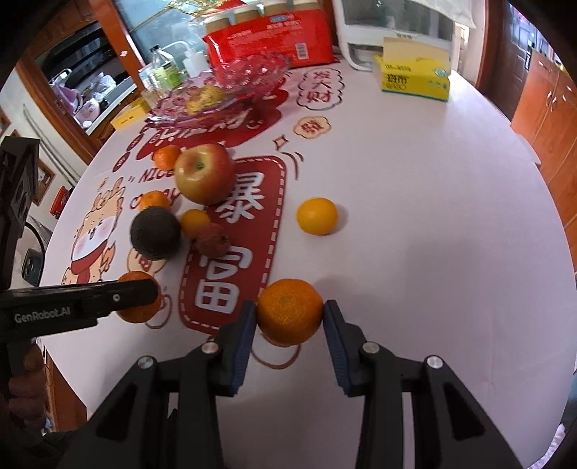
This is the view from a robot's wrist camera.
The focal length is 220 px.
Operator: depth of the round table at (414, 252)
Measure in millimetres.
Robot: 171 mm
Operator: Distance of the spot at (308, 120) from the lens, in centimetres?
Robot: 27.5 cm
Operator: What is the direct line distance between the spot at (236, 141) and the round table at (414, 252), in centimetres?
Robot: 26.8 cm
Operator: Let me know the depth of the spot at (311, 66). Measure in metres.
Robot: 0.383 m
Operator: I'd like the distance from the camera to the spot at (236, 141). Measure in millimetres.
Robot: 284 mm
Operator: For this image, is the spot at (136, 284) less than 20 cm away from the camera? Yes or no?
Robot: Yes
